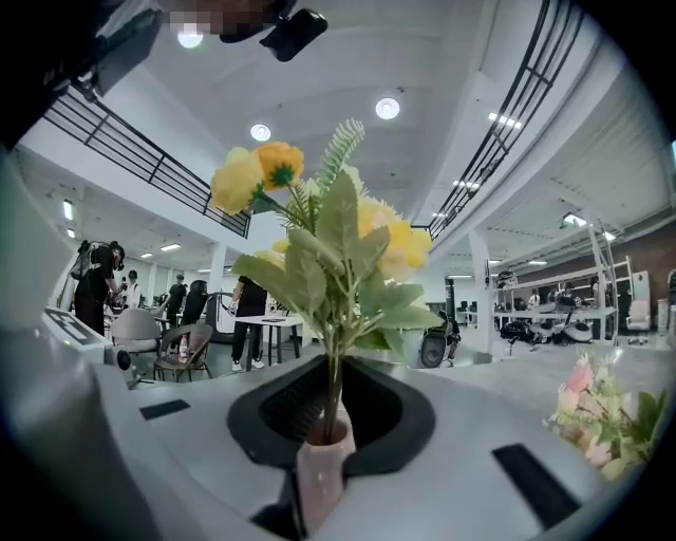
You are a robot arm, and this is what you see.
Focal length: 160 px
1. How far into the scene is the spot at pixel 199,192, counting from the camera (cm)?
Maybe 264.8 cm.
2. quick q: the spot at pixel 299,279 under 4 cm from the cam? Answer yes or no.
no
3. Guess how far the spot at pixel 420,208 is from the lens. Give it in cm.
It's roughly 487.3 cm from the lens.
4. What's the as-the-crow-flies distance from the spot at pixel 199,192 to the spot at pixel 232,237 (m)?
1.351 m or so.
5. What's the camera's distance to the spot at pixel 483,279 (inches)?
Close to 82.1 in.
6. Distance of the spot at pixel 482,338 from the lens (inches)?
The spot at pixel 482,338 sits about 78.9 in away.
